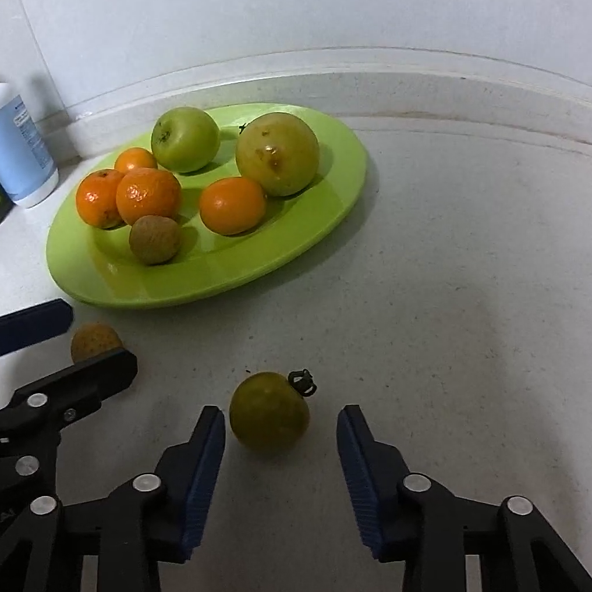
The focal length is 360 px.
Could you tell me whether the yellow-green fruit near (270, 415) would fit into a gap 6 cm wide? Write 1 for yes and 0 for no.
1

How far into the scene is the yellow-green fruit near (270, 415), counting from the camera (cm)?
11.4 cm

